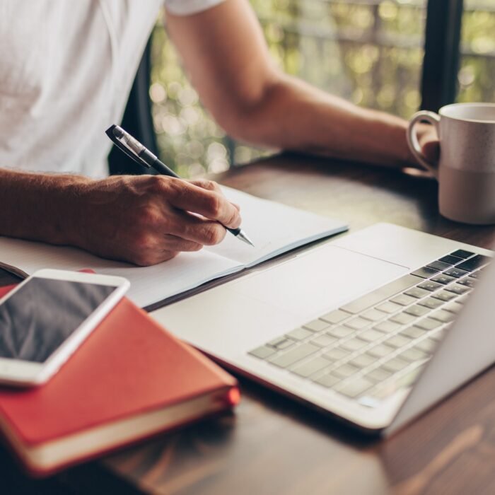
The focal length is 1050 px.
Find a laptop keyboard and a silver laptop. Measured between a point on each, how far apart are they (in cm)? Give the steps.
Laptop keyboard: pixel (378, 332), depth ≈ 87.8 cm
Silver laptop: pixel (353, 322), depth ≈ 89.6 cm
Offset in the image plane ≈ 2.1 cm
Depth offset = 89.6 - 87.8 = 1.8 cm
Distance = sqrt(offset in the image plane^2 + depth offset^2) = sqrt(2.1^2 + 1.8^2) = 2.8 cm
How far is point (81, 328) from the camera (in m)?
0.822
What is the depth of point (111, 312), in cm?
87.3
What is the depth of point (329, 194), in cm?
127.2
